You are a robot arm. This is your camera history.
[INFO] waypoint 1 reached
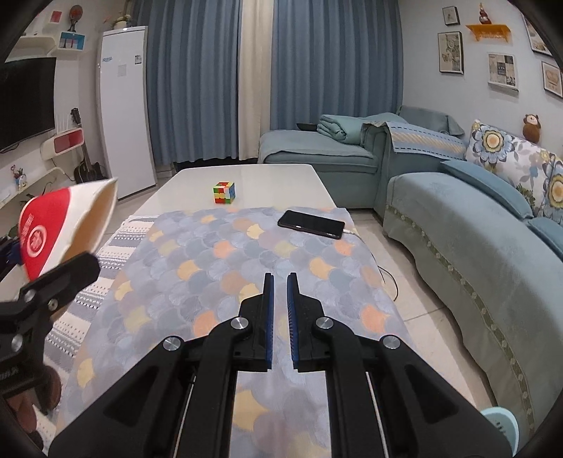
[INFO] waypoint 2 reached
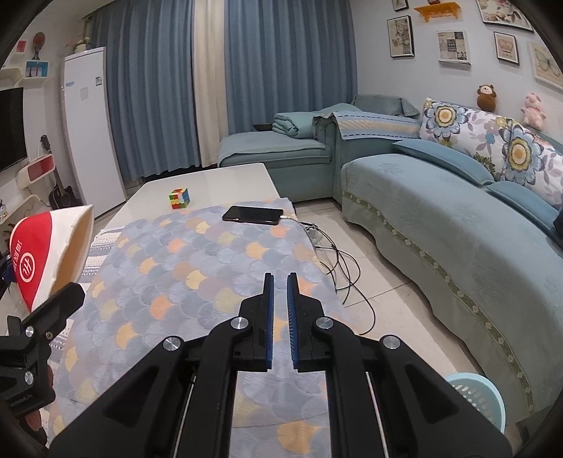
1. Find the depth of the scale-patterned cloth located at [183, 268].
Roughly 17.2 inches from the viewpoint.
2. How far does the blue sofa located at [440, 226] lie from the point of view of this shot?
23.9 inches, roughly.
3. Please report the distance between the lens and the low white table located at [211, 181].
I'd estimate 36.8 inches.
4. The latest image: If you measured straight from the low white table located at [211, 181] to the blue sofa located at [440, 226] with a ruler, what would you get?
Straight line: 37.5 inches.
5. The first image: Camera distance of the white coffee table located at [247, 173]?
Roughly 37.3 inches from the viewpoint.
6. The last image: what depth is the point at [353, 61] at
Looks like 74.6 inches.
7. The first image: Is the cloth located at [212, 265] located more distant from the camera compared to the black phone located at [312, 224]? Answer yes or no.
No.
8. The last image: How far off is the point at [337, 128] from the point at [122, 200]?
Roughly 80.7 inches.
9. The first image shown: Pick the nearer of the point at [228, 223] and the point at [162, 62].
It's the point at [228, 223].
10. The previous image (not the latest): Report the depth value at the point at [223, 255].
Its depth is about 17.7 inches.
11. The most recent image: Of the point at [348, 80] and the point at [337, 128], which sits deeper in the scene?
The point at [348, 80] sits farther back.
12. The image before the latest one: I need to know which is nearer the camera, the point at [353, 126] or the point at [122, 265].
The point at [122, 265], it seems.
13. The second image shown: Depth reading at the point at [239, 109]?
77.9 inches, roughly.
